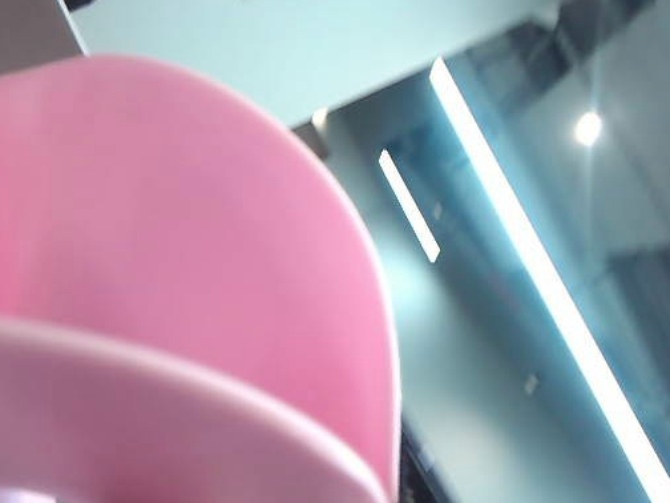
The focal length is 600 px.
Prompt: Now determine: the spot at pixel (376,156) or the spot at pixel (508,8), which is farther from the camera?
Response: I'd go with the spot at pixel (376,156).

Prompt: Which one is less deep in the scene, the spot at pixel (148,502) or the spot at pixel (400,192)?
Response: The spot at pixel (148,502), it seems.

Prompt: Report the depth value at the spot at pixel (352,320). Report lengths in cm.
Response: Roughly 10 centimetres.

